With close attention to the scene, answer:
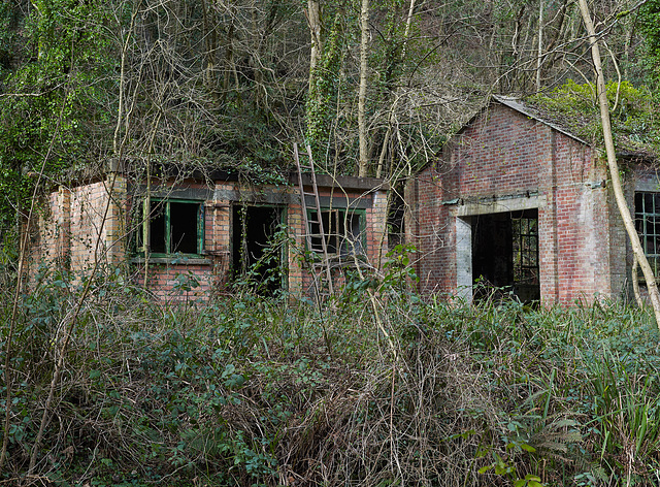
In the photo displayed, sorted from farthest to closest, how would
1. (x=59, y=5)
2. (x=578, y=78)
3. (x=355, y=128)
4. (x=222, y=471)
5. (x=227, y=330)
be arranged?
(x=578, y=78)
(x=355, y=128)
(x=59, y=5)
(x=227, y=330)
(x=222, y=471)

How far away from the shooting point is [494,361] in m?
6.16

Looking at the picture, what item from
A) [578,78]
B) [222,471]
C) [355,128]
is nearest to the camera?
[222,471]

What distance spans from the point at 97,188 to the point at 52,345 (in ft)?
24.1

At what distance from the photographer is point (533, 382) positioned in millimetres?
6273

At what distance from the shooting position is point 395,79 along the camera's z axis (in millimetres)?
18125

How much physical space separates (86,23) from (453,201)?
357 inches

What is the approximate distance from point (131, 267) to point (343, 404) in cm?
639

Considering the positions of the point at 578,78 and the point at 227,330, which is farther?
the point at 578,78

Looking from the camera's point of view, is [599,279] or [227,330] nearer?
[227,330]

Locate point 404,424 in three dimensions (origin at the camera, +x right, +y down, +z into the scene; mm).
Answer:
(593, 1435, 5535)

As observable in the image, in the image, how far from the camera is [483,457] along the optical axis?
207 inches

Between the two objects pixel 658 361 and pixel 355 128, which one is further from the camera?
pixel 355 128

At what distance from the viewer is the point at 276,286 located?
15602mm

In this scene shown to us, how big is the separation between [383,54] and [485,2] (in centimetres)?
653

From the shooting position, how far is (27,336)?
5469 mm

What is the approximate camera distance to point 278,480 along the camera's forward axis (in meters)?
5.26

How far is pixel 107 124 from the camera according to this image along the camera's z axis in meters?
15.2

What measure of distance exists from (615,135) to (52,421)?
1263cm

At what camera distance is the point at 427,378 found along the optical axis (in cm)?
562

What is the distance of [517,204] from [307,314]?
10056mm

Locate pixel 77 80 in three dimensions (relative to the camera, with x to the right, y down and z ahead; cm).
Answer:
(-471, -304, 1305)

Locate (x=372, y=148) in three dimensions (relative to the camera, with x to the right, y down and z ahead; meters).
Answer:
(1.23, -2.75, 20.14)
